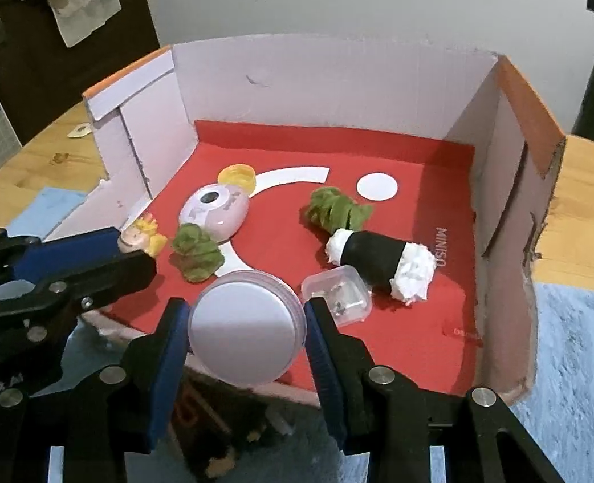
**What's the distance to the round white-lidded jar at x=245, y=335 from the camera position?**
Roughly 0.108 m.

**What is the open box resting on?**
A wooden table with a blue cloth

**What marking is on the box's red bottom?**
It has white curved shapes, a white dot and the word MINISO.

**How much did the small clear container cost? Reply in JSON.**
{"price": null, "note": "can't tell from the photo"}

